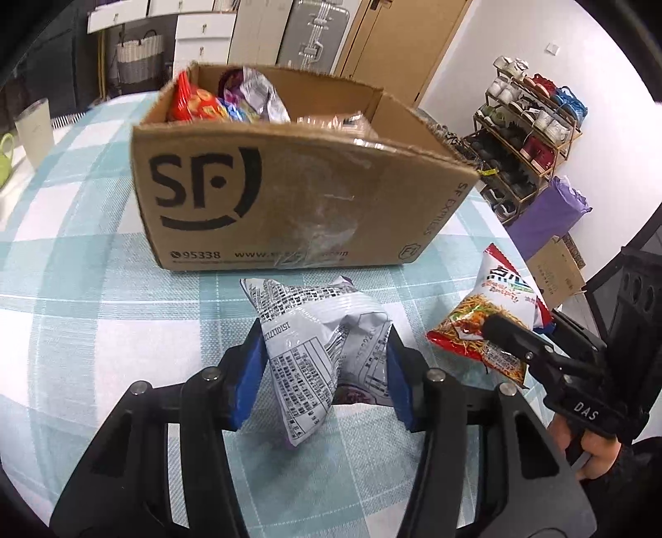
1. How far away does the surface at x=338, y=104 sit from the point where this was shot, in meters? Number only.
0.26
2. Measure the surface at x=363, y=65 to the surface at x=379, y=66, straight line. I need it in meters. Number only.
0.22
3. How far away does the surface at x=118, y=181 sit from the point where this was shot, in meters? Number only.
0.23
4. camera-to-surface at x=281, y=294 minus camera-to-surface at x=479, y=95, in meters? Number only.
-1.95
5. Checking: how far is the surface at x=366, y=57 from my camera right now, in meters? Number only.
2.30
